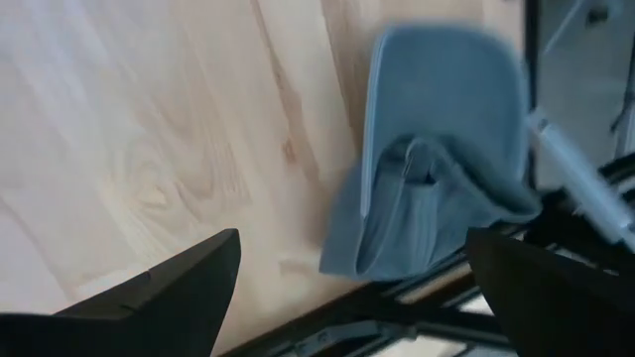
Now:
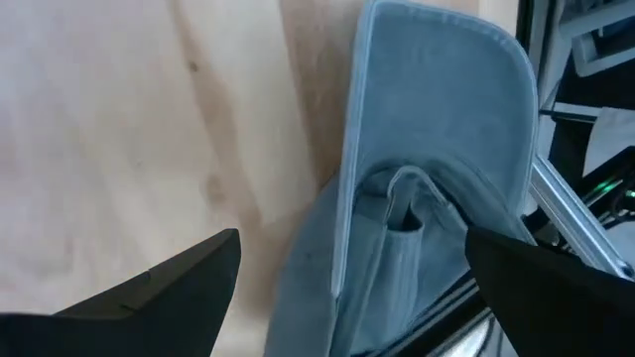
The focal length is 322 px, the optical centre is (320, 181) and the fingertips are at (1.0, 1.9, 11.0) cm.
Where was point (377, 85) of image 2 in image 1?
[393, 82]
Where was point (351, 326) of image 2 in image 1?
[377, 244]
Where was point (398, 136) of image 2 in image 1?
[413, 117]
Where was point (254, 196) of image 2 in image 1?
[314, 157]
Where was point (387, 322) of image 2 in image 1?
[411, 257]
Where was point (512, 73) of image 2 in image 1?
[503, 70]
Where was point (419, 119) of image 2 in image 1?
[429, 105]
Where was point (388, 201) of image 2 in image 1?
[406, 162]
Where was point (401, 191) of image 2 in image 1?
[420, 157]
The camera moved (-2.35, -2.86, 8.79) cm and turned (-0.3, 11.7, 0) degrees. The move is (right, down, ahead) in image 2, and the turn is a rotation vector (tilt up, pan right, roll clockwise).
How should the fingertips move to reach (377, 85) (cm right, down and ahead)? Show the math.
Match in image 1: (393, 82)
Lens distortion: small
With the camera's turn undone = (393, 82) rotated by (0.3, -11.7, 0) degrees = (326, 83)
Disparity in x = 326 - 377 = -51 px
Pixels from centre = 326 - 320 = 6 px
Depth = (focal length · move right - pixels from centre · move ahead) / disparity = (322 · (-2.35) - 6 · 8.79) / (-51) = (-756.7 - 52.74) / (-51) = -809.44 / (-51) = 15.9 cm
Right of the camera = (x - centre x) · depth / focal length = (377 - 320) · 15.9 / 322 = 2.8 cm
Down from the camera = (y - centre y) · depth / focal length = (85 - 181) · 15.9 / 322 = -4.7 cm
Offset = (right, down, depth) - fingertips = (2.8, -4.7, 15.9) - (1.0, 1.9, 11.0) = (1.8, -6.6, 4.9) cm
Is that point where the fingertips would close? no
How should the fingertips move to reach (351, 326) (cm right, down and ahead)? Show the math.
Match in image 1: (377, 244)
Lens distortion: small
With the camera's turn undone = (377, 244) rotated by (0.3, -11.7, 0) degrees = (311, 241)
Disparity in y = 241 - 326 = -85 px
Pixels from centre = 241 - 181 = 60 px
Depth = (focal length · move down - pixels from centre · move ahead) / disparity = (322 · (-2.86) - 60 · 8.79) / (-85) = (-920.92 - 527.4) / (-85) = -1448.32 / (-85) = 17.0 cm
Right of the camera = (x - centre x) · depth / focal length = (351 - 320) · 17.0 / 322 = 1.6 cm
Down from the camera = (y - centre y) · depth / focal length = (326 - 181) · 17.0 / 322 = 7.7 cm
Offset = (right, down, depth) - fingertips = (1.6, 7.7, 17.0) - (1.0, 1.9, 11.0) = (0.6, 5.8, 6.0) cm
Is that point where the fingertips would close? no
